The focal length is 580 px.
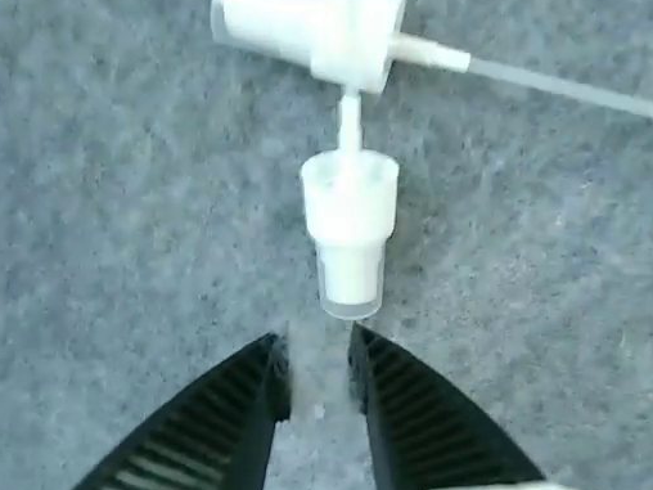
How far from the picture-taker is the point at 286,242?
0.164 meters

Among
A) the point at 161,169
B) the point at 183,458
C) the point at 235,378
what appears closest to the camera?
the point at 183,458

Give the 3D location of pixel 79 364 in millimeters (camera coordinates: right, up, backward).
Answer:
(-80, -38, -186)

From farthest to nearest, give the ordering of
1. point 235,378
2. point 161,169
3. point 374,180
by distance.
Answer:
point 161,169 > point 374,180 > point 235,378

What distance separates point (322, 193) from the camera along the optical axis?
0.452 feet

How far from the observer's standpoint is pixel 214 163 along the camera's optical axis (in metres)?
0.158

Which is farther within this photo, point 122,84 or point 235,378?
point 122,84

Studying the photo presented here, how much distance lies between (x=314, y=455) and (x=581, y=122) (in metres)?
0.126

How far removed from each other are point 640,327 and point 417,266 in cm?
6.2

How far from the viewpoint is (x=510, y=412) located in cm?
17.3

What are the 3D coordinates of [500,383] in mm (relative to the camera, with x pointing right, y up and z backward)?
(51, -41, -170)

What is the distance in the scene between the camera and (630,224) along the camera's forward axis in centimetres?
15.0

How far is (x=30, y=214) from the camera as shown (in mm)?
170

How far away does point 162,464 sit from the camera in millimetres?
89

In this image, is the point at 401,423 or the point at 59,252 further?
the point at 59,252

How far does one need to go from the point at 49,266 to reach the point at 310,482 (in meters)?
0.108

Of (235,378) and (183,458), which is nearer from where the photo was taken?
(183,458)

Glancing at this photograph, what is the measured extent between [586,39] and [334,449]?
0.136 metres

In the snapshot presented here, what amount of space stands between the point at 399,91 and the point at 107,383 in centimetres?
12.9

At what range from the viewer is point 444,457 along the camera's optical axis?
0.298ft

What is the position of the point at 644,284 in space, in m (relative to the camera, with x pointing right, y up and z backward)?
(0.084, -0.011, -0.154)

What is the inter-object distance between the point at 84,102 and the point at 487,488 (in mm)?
136

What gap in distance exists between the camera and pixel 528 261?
156 mm
